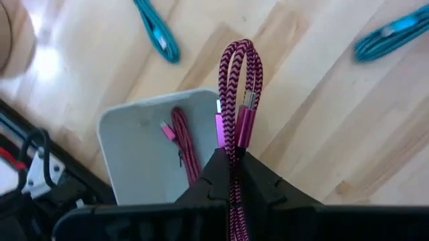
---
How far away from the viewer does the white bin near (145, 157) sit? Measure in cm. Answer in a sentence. The white bin near (145, 157) has a depth from the camera of 26.4 centimetres.
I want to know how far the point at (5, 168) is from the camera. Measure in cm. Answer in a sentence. In camera coordinates, the point at (5, 168) has a depth of 34.7 centimetres.
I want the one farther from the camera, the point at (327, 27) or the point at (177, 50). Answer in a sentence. Between the point at (327, 27) and the point at (177, 50), the greater distance from the camera belongs to the point at (177, 50).
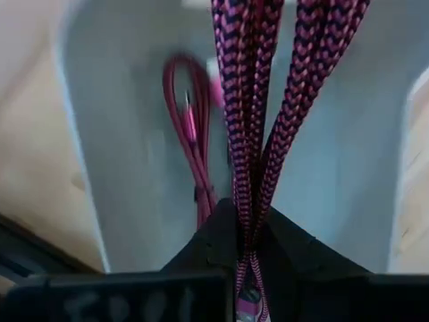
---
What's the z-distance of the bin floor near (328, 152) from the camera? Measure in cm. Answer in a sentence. The bin floor near (328, 152) has a depth from the camera of 19.4 centimetres.
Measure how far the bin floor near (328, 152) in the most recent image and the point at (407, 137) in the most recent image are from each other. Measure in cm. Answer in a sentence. The Euclidean distance from the bin floor near (328, 152) in the most recent image to the point at (407, 137) in the most recent image measures 5.8 centimetres.
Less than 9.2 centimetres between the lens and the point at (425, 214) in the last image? no
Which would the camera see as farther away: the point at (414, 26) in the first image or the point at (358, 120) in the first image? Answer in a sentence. Comparing the point at (414, 26) in the first image with the point at (358, 120) in the first image, the object at greater depth is the point at (358, 120) in the first image.
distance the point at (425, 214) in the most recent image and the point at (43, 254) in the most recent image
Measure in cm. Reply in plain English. Straight-line distance, the point at (425, 214) in the most recent image to the point at (43, 254) in the most recent image: 27.4 centimetres.
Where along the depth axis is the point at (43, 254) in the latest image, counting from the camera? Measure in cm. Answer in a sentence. The distance from the camera to the point at (43, 254) in the latest image is 18.4 centimetres.
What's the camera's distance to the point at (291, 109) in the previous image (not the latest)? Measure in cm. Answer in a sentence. Looking through the camera, the point at (291, 109) in the previous image (not the latest) is about 24.8 centimetres away.
